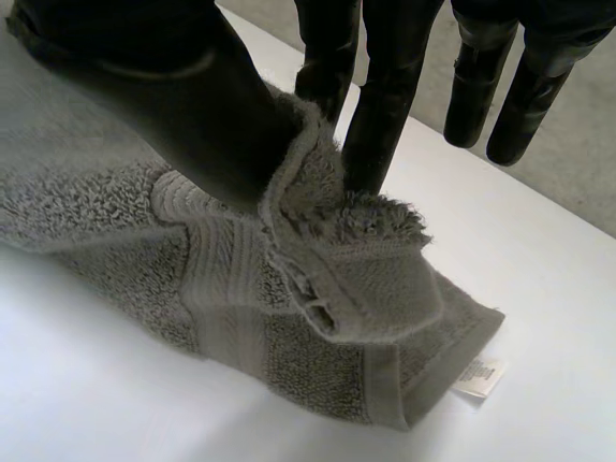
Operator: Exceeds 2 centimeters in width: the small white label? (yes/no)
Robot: yes
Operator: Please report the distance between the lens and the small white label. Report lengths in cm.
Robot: 40.3
